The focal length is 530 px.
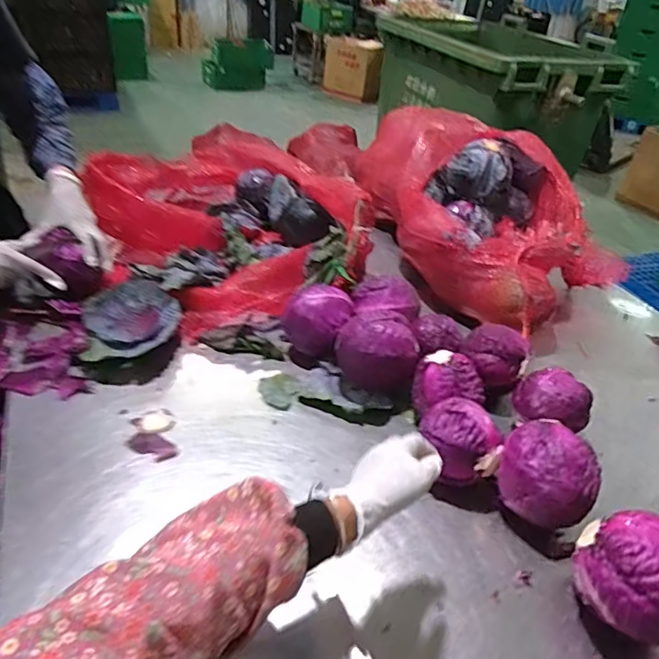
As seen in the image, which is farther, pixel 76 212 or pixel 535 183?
pixel 535 183

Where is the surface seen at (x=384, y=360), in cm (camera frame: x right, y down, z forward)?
(8.8, 5.0, 85.0)

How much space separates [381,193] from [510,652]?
1027mm

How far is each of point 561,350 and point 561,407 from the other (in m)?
0.32

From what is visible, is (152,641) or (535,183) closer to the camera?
(152,641)

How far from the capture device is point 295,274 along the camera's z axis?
110.0 cm

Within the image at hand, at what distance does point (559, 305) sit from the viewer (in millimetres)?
1166

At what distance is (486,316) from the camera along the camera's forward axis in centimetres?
100.9

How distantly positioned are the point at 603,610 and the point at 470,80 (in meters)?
2.18

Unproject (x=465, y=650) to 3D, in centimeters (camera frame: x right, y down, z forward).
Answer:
(14.6, 34.4, 56.8)

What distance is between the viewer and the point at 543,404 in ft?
2.53

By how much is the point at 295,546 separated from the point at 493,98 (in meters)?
2.18

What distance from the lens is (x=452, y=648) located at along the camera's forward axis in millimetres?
569

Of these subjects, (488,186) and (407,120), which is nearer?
(488,186)

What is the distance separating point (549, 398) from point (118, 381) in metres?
0.66

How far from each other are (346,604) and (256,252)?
0.78 metres

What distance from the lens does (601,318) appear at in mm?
1140

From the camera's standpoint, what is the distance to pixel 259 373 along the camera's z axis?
3.031 feet

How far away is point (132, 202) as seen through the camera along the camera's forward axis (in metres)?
1.16

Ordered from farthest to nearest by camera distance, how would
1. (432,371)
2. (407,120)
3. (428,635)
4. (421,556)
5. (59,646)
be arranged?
(407,120) → (432,371) → (421,556) → (428,635) → (59,646)

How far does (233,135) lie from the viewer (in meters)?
2.46

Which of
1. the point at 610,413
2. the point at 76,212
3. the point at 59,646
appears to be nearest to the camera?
the point at 59,646

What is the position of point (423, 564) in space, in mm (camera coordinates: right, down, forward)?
(114, 286, 648)
